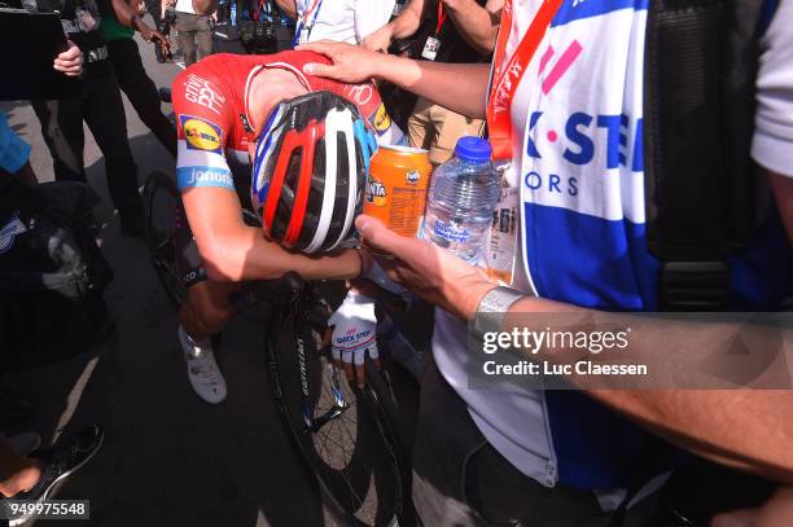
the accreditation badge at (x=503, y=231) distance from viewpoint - 0.625 meters
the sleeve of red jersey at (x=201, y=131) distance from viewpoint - 0.951 meters
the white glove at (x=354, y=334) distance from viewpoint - 0.976 meters
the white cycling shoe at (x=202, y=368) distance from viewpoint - 1.329 meters
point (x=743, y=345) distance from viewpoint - 0.438 meters
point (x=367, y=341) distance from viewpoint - 0.987 meters
